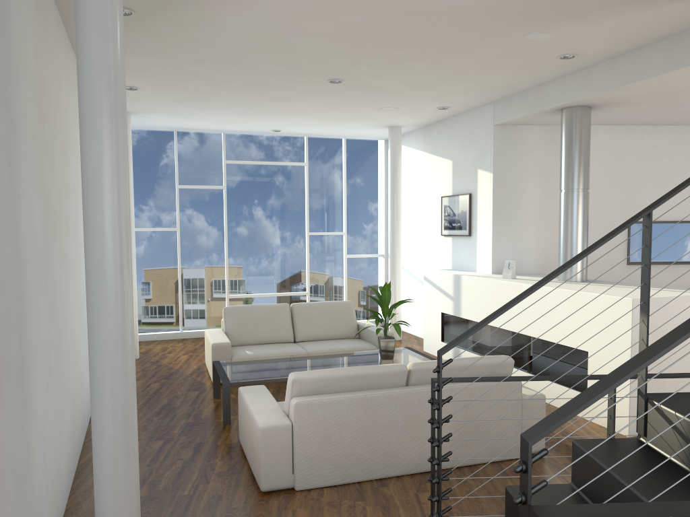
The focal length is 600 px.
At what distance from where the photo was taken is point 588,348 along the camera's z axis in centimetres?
391

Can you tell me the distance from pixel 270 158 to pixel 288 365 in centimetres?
360

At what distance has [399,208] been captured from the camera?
22.0ft

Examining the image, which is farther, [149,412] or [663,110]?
[663,110]

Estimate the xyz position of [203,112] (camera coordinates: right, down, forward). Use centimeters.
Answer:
(-137, -156, 575)

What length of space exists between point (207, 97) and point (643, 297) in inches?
161

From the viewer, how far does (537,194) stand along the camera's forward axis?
548 cm

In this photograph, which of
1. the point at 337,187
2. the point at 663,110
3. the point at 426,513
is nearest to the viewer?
the point at 426,513

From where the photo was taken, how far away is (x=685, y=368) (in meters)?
3.73

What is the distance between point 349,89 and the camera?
4854 mm

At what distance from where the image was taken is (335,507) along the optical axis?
2.73m

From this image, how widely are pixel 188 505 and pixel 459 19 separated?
284 centimetres

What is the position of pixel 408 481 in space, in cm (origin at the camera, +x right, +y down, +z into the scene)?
(32, 104, 300)

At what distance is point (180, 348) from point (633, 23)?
200 inches

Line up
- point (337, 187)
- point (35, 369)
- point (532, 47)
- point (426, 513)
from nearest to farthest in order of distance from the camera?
point (35, 369)
point (426, 513)
point (532, 47)
point (337, 187)

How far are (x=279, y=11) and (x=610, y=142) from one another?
12.0ft

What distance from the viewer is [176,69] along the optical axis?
4223 millimetres

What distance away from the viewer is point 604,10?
123 inches

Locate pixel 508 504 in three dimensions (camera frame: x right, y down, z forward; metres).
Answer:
(0.59, 0.83, 2.15)

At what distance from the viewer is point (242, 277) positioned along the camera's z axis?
724 centimetres

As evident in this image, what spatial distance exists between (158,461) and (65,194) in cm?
152

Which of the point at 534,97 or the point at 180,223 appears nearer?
the point at 534,97

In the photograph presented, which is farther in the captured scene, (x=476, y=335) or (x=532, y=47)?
(x=476, y=335)
